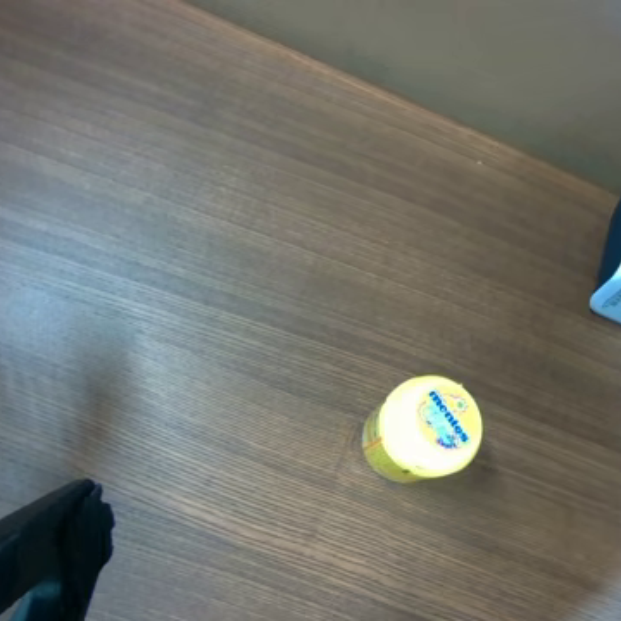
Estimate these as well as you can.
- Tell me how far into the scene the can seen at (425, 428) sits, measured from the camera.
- around 30.1 centimeters
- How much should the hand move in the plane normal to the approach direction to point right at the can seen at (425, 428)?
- right 2.0 centimeters / down 11.7 centimeters
